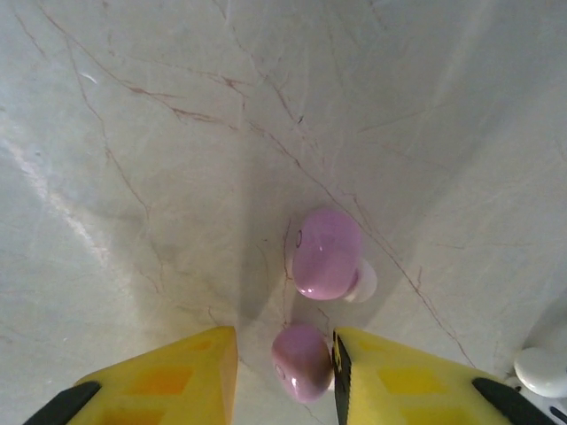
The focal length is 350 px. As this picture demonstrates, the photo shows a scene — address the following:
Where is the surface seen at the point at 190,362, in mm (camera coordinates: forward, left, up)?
(71, 18, -30)

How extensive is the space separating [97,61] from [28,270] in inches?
1.91

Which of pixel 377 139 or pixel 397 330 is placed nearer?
pixel 377 139

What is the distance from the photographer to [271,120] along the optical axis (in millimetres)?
75

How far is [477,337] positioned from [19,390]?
0.443 feet

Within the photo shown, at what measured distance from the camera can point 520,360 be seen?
11.6 centimetres

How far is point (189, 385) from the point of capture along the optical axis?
0.06 meters

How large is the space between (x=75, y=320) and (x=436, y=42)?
106mm

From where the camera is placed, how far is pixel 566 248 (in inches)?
4.20

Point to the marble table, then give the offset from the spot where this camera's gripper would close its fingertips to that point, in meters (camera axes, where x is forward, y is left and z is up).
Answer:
(134, 134), offset (-0.022, 0.031, 0.051)

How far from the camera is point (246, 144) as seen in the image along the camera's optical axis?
0.08 meters

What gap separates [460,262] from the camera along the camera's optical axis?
0.10 m

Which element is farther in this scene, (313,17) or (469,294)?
(469,294)

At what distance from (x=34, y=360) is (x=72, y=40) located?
7.6 centimetres

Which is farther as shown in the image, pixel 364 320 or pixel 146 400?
pixel 364 320

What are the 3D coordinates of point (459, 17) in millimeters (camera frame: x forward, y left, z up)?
(75, -39, 43)

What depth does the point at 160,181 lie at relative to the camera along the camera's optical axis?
76 mm

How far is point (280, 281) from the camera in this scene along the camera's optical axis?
3.59 inches
